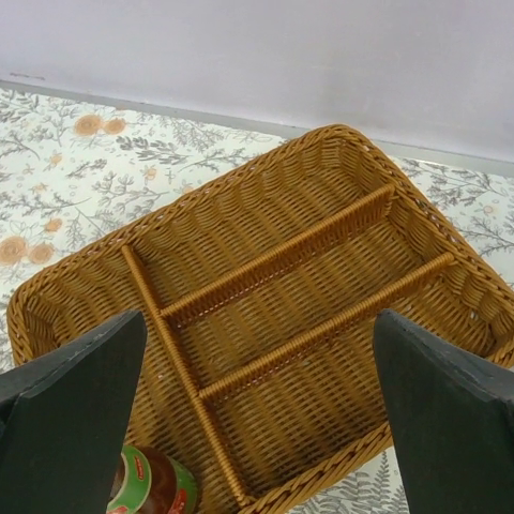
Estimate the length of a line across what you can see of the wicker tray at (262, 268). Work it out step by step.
Actual size ≈ 29.5 cm
Edges: (180, 198), (357, 466)
Size in pixels = √((357 - 180)² + (466 - 198)²) = 321 px
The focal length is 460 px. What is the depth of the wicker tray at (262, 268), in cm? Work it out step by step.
Depth = focal length · actual size / size in pixels = 460 · 29.5 / 321 = 42.3 cm
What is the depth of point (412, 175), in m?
0.53
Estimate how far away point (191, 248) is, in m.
0.51
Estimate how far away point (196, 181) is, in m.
0.56
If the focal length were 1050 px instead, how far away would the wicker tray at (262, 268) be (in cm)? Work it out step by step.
Depth = focal length · actual size / size in pixels = 1050 · 29.5 / 321 = 96.5 cm
